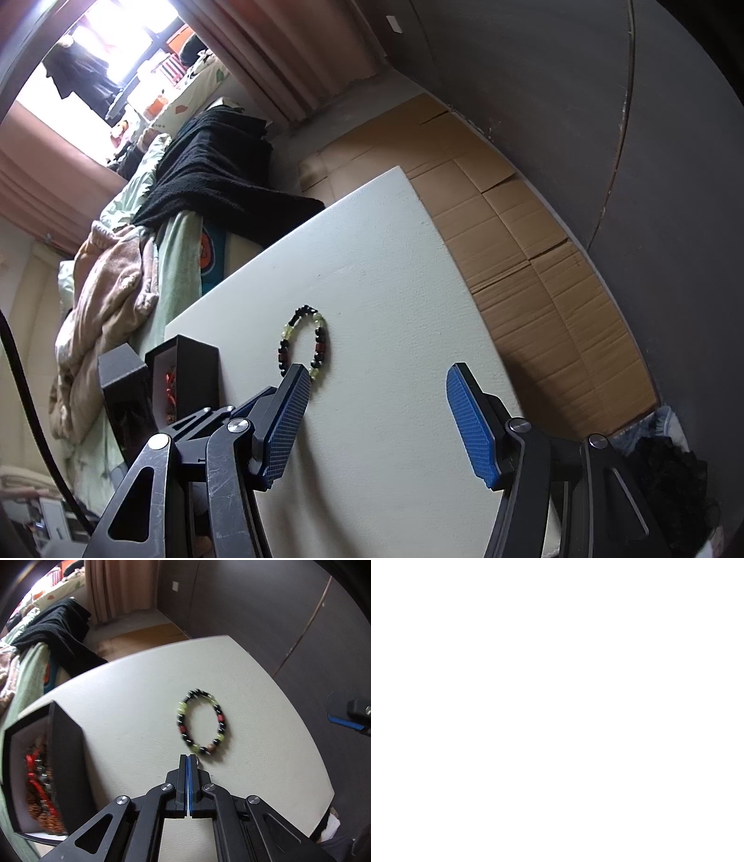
The white table located at (129, 699) and point (191, 728) are 7.6 cm apart.
The estimated depth of the white table located at (129, 699) from the camera is 15.1 cm.
Straight-line distance, point (238, 670) to point (185, 748): 13.9 cm.
Comparing point (238, 670) and point (207, 635), the more distant object is point (207, 635).
